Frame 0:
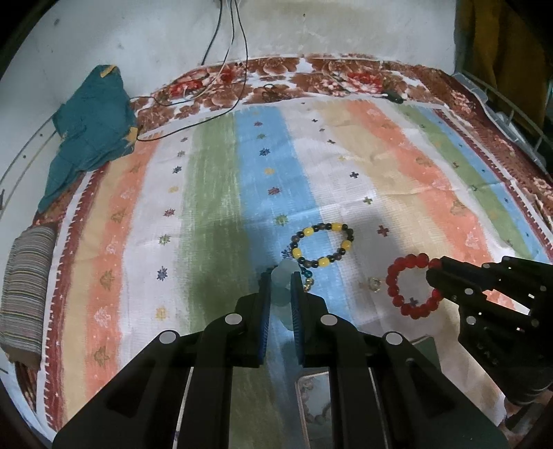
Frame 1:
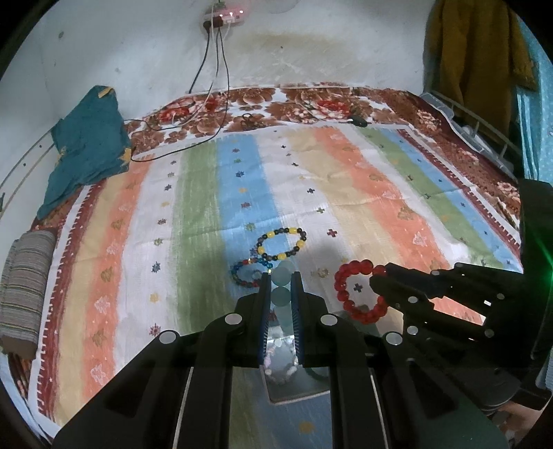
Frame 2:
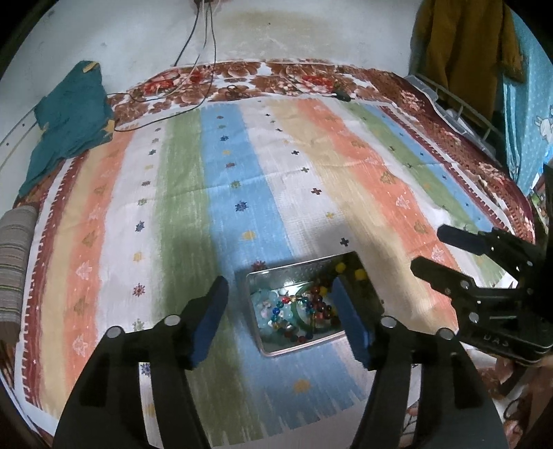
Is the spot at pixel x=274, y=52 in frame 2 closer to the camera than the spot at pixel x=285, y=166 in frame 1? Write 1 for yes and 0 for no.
0
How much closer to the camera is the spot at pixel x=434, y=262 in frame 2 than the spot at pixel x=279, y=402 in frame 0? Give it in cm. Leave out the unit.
5.1
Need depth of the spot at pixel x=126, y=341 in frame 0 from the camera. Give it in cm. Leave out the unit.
21.0
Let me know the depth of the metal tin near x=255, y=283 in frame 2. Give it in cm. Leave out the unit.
24.6
